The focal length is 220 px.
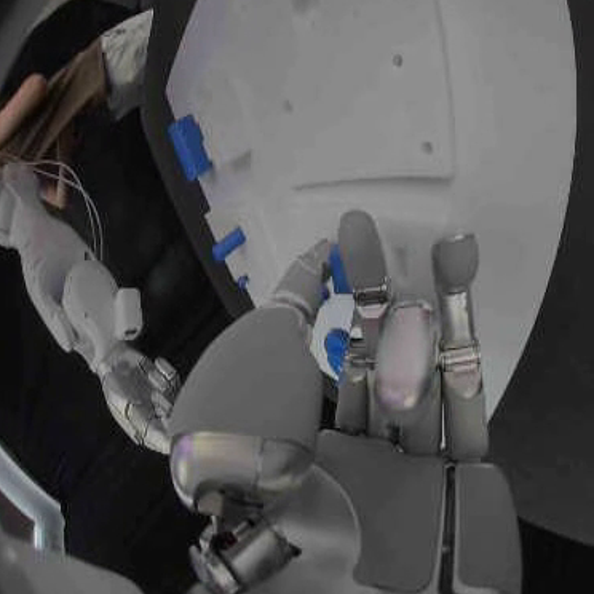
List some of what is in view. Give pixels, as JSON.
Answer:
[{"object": "board", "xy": [425, 71]}]

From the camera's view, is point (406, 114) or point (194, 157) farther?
point (194, 157)

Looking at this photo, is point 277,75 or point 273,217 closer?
point 277,75

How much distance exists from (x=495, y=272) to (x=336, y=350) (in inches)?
6.06

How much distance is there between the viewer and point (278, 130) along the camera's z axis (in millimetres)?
133

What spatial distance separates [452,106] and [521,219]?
5.0 cm

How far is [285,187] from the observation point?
6.22 inches

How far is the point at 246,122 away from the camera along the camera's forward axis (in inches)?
5.99

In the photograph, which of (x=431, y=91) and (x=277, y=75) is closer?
(x=431, y=91)

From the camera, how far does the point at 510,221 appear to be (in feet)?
0.215

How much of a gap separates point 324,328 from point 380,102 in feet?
0.593

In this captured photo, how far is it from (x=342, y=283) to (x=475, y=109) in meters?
0.097

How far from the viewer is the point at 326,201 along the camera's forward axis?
13.7cm

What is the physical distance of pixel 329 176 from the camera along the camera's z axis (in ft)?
0.400

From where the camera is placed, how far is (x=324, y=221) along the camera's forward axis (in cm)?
14.5

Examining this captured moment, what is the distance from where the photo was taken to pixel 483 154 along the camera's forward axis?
2.50 inches

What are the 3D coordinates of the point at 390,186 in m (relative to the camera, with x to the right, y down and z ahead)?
(0.047, -0.047, 0.103)

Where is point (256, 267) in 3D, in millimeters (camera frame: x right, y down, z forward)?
(-48, -28, 261)
